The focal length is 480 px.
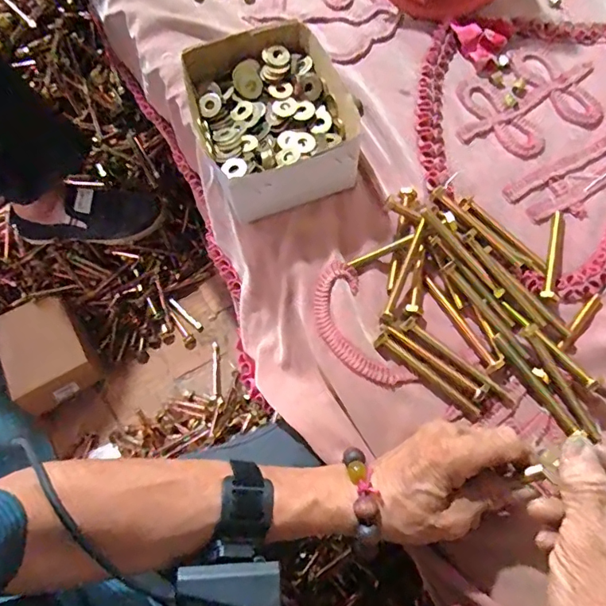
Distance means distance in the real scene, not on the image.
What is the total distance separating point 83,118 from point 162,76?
39.5 cm

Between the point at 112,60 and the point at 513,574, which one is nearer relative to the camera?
the point at 513,574

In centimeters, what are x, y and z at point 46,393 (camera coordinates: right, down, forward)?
(-44.9, 15.8, 83.8)

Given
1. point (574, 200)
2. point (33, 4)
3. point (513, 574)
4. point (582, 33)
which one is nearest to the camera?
point (513, 574)

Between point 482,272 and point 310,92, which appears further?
point 310,92

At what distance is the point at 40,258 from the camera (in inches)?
35.32

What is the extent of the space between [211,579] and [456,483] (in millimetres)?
179

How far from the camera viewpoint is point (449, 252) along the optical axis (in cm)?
43.9

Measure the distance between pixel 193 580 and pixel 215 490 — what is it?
56mm

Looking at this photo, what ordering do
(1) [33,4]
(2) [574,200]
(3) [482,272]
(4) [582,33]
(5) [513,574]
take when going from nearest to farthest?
(5) [513,574]
(3) [482,272]
(2) [574,200]
(4) [582,33]
(1) [33,4]

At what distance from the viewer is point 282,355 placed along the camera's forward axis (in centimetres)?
48.7

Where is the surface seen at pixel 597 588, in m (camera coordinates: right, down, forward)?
(0.148, 0.144, 0.240)

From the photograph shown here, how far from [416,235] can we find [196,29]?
14.95 inches

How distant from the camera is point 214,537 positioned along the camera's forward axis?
0.325 metres

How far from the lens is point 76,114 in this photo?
885mm

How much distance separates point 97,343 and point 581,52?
890 mm

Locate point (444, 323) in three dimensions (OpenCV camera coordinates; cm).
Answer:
(12.9, 1.9, 43.7)

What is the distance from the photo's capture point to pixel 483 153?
1.643 feet

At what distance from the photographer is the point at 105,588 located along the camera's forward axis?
0.389 m

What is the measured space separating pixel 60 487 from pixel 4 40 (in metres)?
0.831

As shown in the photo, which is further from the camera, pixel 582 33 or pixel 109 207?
pixel 109 207

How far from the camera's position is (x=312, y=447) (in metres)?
0.440

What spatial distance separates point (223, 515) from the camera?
0.324m
